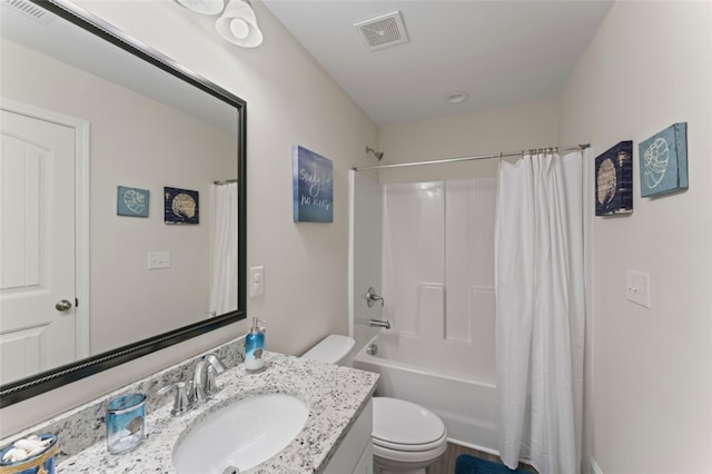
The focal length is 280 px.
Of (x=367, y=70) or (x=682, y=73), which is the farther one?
(x=367, y=70)

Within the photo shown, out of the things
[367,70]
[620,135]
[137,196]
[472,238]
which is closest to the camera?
[137,196]

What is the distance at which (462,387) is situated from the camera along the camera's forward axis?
187 cm

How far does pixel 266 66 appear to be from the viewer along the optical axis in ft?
4.47

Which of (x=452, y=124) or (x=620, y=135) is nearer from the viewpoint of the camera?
(x=620, y=135)

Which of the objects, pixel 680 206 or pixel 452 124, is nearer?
pixel 680 206

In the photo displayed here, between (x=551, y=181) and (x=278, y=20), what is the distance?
1747 millimetres

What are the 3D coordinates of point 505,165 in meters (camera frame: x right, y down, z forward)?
(0.95, -0.46, 1.79)

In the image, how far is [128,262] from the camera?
0.82 m

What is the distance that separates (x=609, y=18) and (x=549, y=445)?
2.22m

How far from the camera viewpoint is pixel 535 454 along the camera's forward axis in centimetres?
161

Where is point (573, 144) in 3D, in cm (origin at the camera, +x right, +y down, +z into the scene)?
(147, -63, 190)

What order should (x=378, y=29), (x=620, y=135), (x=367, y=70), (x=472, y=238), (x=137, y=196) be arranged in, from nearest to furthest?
(x=137, y=196)
(x=620, y=135)
(x=378, y=29)
(x=367, y=70)
(x=472, y=238)

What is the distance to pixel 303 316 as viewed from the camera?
5.31 feet

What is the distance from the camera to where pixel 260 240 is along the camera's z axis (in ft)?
4.32

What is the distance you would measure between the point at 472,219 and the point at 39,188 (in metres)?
2.51

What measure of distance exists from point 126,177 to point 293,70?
1099 millimetres

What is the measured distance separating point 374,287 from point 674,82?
2.11m

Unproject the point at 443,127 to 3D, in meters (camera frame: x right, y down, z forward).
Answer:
(0.82, -1.02, 2.62)

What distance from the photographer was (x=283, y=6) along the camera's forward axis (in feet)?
4.42

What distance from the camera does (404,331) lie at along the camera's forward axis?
267 cm

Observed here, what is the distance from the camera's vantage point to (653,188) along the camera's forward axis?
0.99 meters

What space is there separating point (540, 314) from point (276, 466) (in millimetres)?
1581
